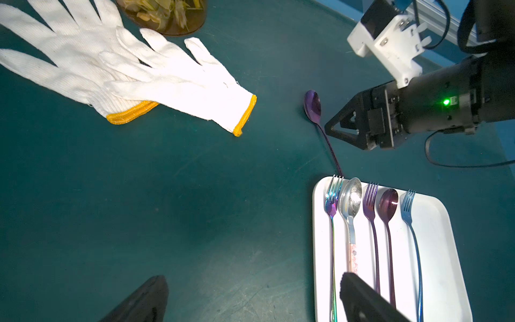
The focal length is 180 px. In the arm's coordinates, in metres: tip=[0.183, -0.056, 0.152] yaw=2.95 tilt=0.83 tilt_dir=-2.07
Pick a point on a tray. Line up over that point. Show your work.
Tray: pixel (446, 299)
Where the gripper would land: (220, 247)
Offset right in the picture: about 0.381 m
Offset up in the picture: about -0.088 m
Picture right, in the arm's axes = (cos(yaw), sin(yaw)) = (cos(2.95), sin(2.95)) = (-0.982, 0.190)
Picture up, in the arm's axes = (-sin(yaw), cos(yaw)) = (-0.190, -0.982)
Move = offset right * picture right + offset up * picture up = 0.381 * (-0.982, 0.190) + (-0.088) * (-0.190, -0.982) = (-0.357, 0.159) m
New position = tip + move = (0.183, -0.056) + (-0.357, 0.159) = (-0.174, 0.103) m
Length of the move = sqrt((-0.357)^2 + 0.159^2) = 0.391 m
Already lined up (within 0.02 m)? 0.391 >= 0.02, so no
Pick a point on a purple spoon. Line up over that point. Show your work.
Purple spoon: pixel (312, 99)
Where the gripper would land: (220, 247)
Offset right in the picture: about 0.145 m
Offset up in the picture: about 0.220 m
Picture right, in the arm's axes = (cos(yaw), sin(yaw)) = (cos(2.95), sin(2.95)) = (-0.982, 0.190)
Picture up, in the arm's axes = (-sin(yaw), cos(yaw)) = (-0.190, -0.982)
Move = offset right * picture right + offset up * picture up = 0.145 * (-0.982, 0.190) + 0.220 * (-0.190, -0.982) = (-0.184, -0.188) m
New position = tip + move = (0.183, -0.056) + (-0.184, -0.188) = (-0.001, -0.244) m
Length of the move = sqrt((-0.184)^2 + (-0.188)^2) = 0.263 m
Already lined up (within 0.02 m)? 0.263 >= 0.02, so no
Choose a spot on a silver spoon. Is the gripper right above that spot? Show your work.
Silver spoon: pixel (351, 197)
Where the gripper would land: (220, 247)
Offset right in the picture: about 0.193 m
Offset up in the picture: about 0.062 m
Picture right, in the arm's axes = (cos(yaw), sin(yaw)) = (cos(2.95), sin(2.95)) = (-0.982, 0.190)
Picture up, in the arm's axes = (-sin(yaw), cos(yaw)) = (-0.190, -0.982)
Move = offset right * picture right + offset up * picture up = 0.193 * (-0.982, 0.190) + 0.062 * (-0.190, -0.982) = (-0.201, -0.024) m
New position = tip + move = (0.183, -0.056) + (-0.201, -0.024) = (-0.018, -0.080) m
Length of the move = sqrt((-0.201)^2 + (-0.024)^2) = 0.202 m
Lined up (within 0.02 m)? 0.202 >= 0.02, so no
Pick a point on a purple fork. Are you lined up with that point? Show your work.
Purple fork: pixel (369, 201)
Where the gripper would land: (220, 247)
Offset right in the picture: about 0.243 m
Offset up in the picture: about 0.058 m
Picture right, in the arm's axes = (cos(yaw), sin(yaw)) = (cos(2.95), sin(2.95)) = (-0.982, 0.190)
Picture up, in the arm's axes = (-sin(yaw), cos(yaw)) = (-0.190, -0.982)
Move = offset right * picture right + offset up * picture up = 0.243 * (-0.982, 0.190) + 0.058 * (-0.190, -0.982) = (-0.250, -0.011) m
New position = tip + move = (0.183, -0.056) + (-0.250, -0.011) = (-0.067, -0.067) m
Length of the move = sqrt((-0.250)^2 + (-0.011)^2) = 0.250 m
Lined up (within 0.02 m)? 0.250 >= 0.02, so no
